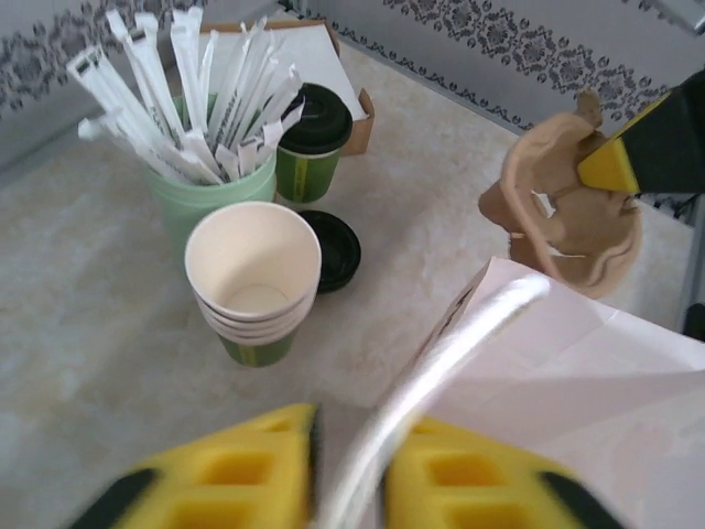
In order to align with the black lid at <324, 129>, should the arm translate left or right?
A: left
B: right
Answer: A: left
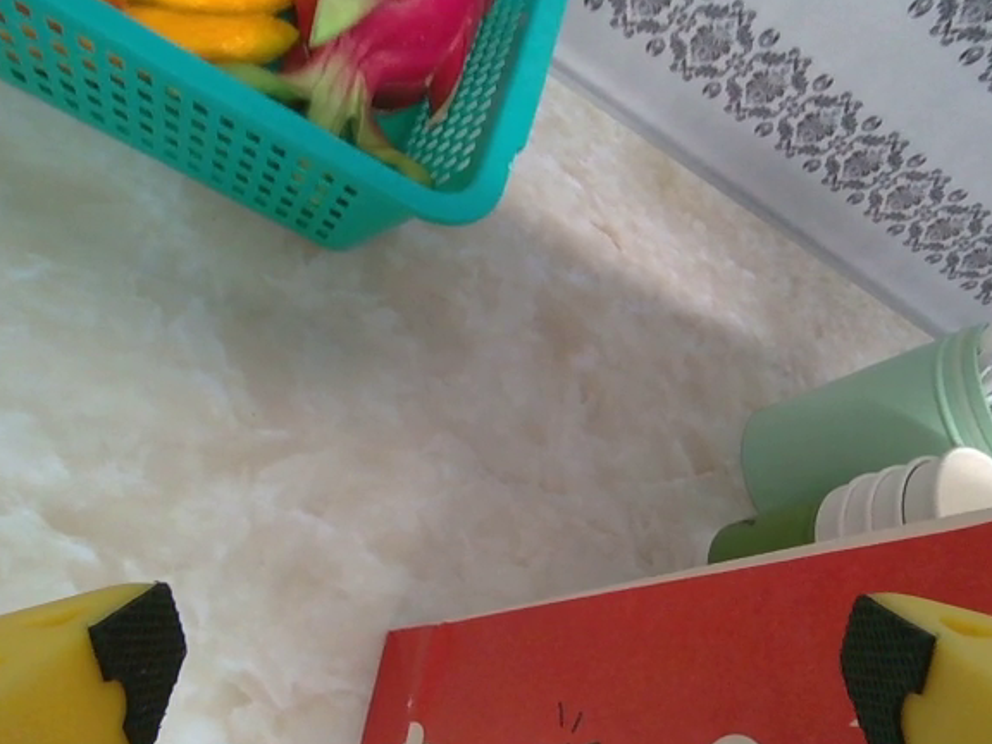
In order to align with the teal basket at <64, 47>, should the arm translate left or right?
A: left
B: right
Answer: A: left
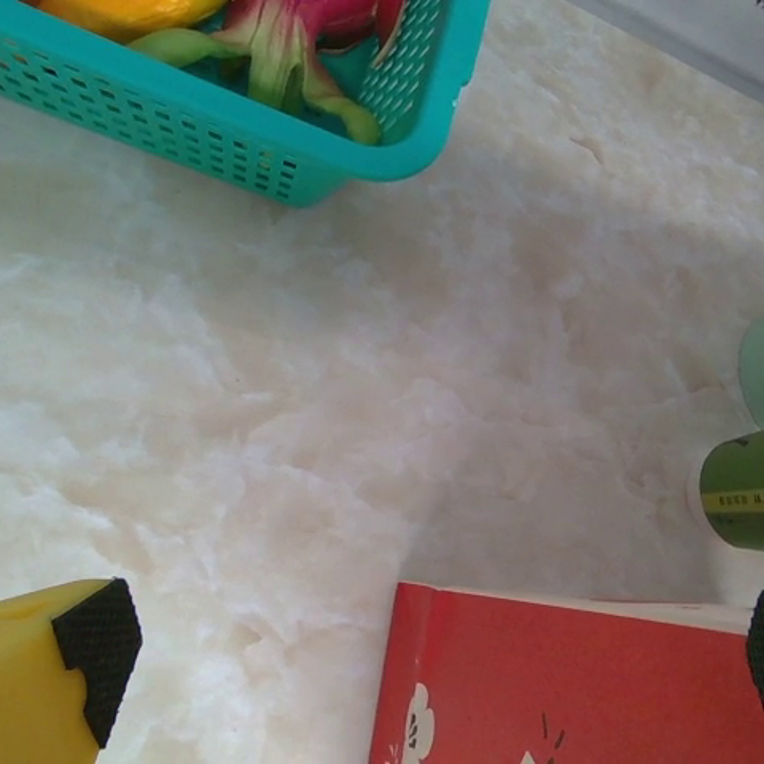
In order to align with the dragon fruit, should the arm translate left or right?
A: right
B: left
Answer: B: left
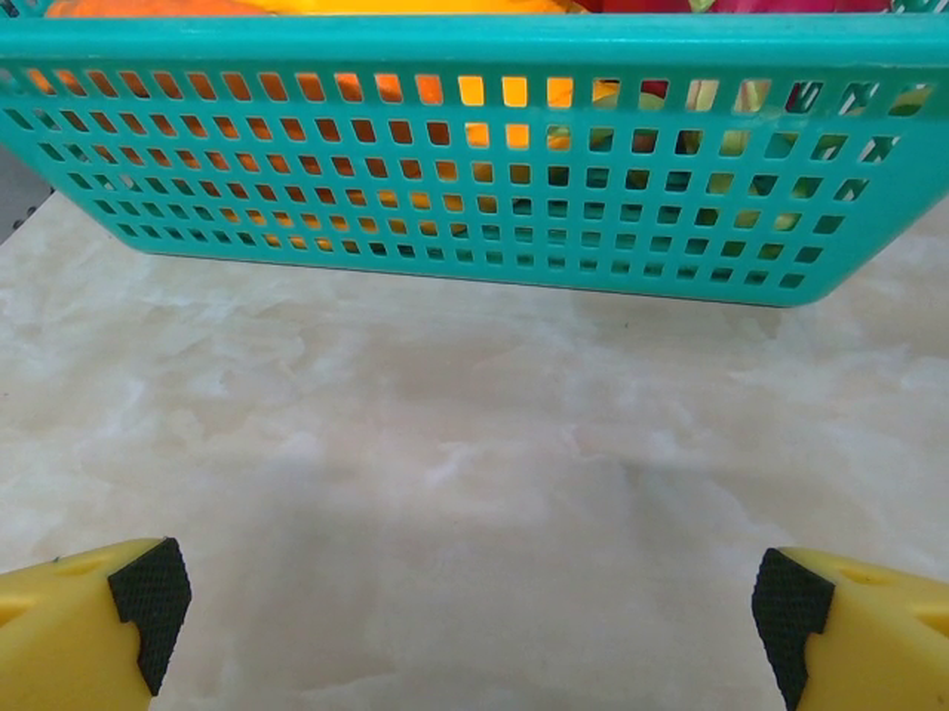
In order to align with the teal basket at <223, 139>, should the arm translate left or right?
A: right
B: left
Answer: B: left
